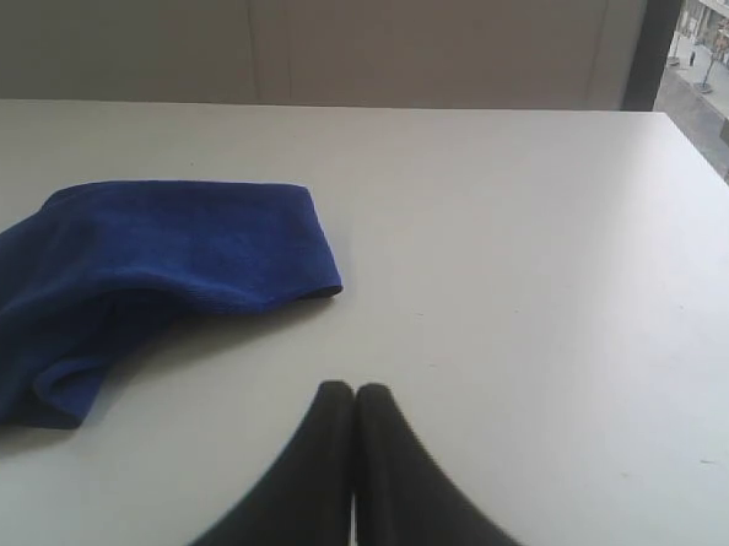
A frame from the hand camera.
The approach-axis offset between the TCP and the blue towel located at (86, 279) is 21.3 centimeters.
Measured sideways from the fingers, the position of the blue towel located at (86, 279) is 14.4 centimeters left.
